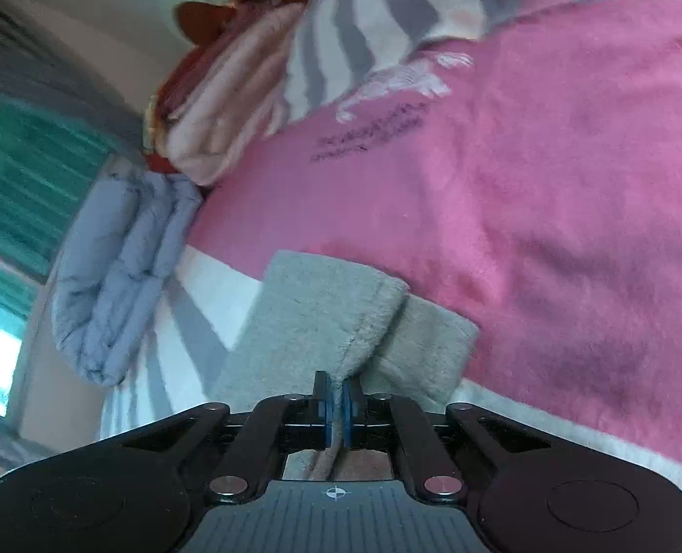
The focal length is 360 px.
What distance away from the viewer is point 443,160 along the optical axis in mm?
174

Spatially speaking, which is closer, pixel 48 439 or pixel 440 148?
pixel 440 148

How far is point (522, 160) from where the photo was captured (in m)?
0.134

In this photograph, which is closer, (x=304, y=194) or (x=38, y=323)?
(x=304, y=194)

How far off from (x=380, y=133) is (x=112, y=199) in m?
0.658

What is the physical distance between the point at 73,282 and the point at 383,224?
76.2 centimetres

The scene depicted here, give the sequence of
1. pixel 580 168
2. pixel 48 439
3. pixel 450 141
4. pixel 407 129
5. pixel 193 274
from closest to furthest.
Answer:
pixel 580 168 < pixel 450 141 < pixel 407 129 < pixel 193 274 < pixel 48 439

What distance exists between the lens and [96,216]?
0.653m

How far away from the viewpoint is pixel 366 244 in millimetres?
190

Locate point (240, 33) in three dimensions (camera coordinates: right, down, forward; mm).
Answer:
(-226, -559, 685)

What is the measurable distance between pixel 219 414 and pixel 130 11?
1687 mm

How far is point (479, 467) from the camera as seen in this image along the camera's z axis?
6.3 centimetres

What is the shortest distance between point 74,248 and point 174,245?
0.240 meters

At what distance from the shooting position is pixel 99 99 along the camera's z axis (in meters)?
1.232

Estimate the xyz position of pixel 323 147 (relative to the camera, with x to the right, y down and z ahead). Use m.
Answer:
(-0.017, -0.122, 0.332)

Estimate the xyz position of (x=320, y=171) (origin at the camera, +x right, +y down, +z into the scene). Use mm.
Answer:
(-18, -90, 304)

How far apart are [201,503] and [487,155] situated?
165mm

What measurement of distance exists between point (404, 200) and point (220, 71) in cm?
68.9

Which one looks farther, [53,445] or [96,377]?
[53,445]

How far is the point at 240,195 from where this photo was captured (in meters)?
0.499

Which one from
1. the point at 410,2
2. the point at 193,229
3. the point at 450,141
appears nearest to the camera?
the point at 450,141

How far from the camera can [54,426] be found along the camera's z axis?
1269 mm

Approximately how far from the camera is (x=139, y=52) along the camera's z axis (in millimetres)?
1341
